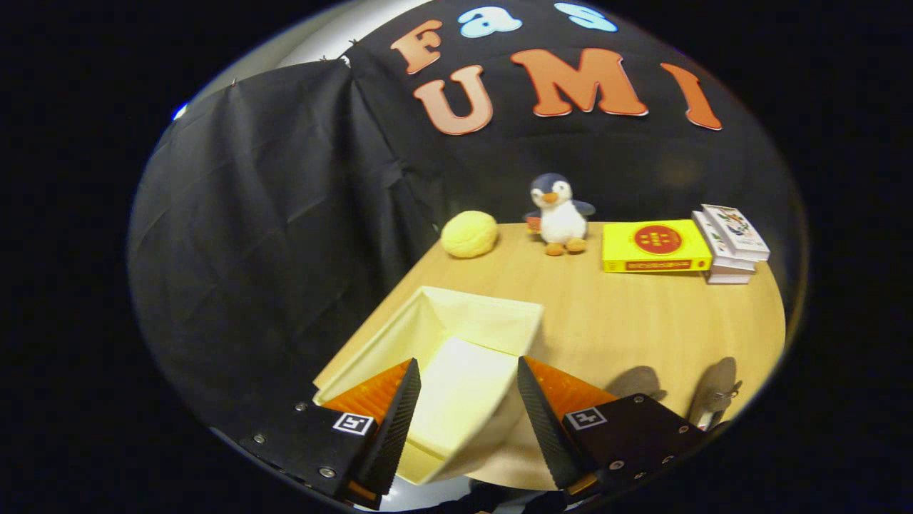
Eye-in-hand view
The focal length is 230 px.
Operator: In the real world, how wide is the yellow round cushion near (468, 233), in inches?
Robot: 6.3 inches
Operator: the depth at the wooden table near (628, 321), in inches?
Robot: 13.1 inches
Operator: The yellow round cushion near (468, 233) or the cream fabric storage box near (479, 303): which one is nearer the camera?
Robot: the cream fabric storage box
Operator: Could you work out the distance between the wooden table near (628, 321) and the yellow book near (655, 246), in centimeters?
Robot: 21.1 centimeters
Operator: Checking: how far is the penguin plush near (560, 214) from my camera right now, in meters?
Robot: 0.526 meters
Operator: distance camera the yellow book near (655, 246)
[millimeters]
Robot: 382 millimeters
